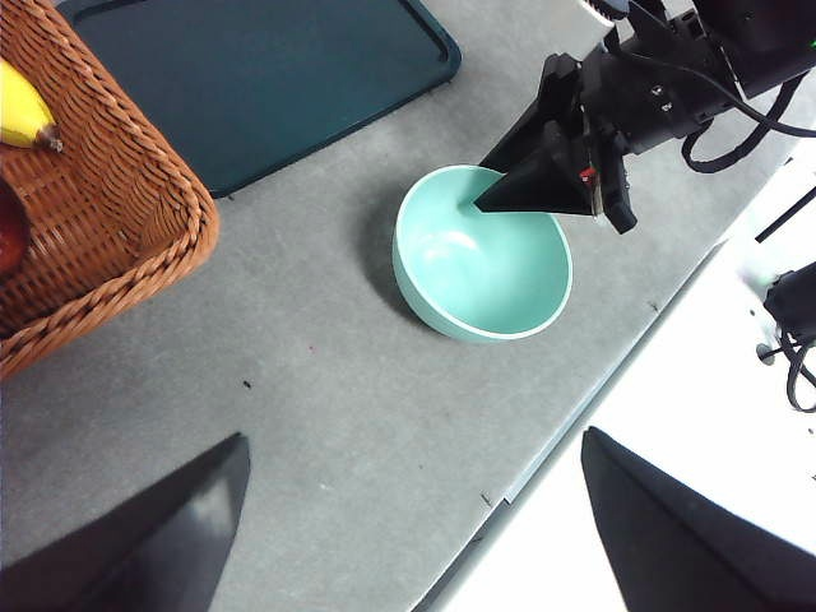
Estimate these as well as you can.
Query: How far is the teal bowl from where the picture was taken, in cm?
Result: ~40.0 cm
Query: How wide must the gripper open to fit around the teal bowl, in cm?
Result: ~11.7 cm
